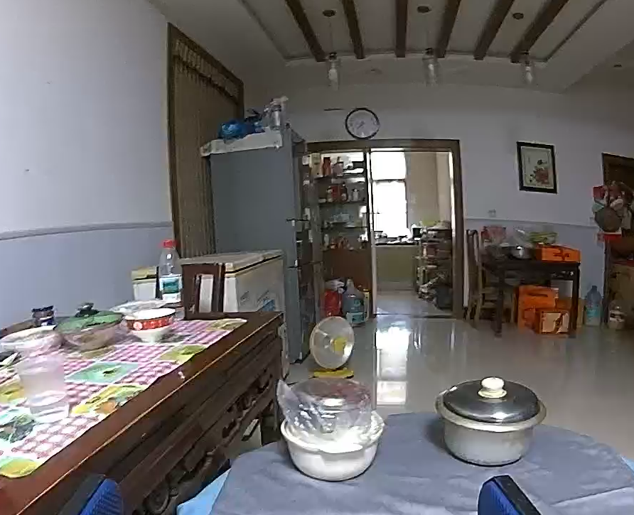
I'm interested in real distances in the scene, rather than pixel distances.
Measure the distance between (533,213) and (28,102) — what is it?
4.842 metres

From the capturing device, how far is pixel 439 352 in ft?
11.429

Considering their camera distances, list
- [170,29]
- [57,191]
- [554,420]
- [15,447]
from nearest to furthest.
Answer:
[15,447], [57,191], [554,420], [170,29]

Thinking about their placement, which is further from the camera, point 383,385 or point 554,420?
point 383,385

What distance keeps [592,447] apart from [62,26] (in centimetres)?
246.2

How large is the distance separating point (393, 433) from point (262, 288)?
1.651 meters

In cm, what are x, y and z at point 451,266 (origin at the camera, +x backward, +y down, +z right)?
(-508.4, 6.7, 161.0)

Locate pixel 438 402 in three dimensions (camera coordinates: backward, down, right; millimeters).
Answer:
(-785, 271, 239)

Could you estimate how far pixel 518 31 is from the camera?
325.1 cm

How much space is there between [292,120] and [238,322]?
433.2 cm

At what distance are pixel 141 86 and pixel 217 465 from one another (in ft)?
7.681

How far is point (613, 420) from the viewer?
197.8 centimetres

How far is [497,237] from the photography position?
15.150 ft

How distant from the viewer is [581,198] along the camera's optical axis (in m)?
4.510

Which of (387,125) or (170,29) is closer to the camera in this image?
(170,29)

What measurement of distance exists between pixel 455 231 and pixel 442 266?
48.9 cm

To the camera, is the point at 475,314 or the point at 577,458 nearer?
the point at 577,458

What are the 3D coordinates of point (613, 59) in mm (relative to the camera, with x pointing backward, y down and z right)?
(-3467, -2292, 3055)

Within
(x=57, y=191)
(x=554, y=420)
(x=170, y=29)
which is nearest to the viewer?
(x=57, y=191)

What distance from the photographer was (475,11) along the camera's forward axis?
2.979 m

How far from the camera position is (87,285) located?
1.833 meters

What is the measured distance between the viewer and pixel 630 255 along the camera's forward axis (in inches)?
173.04

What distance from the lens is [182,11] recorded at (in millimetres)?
2694
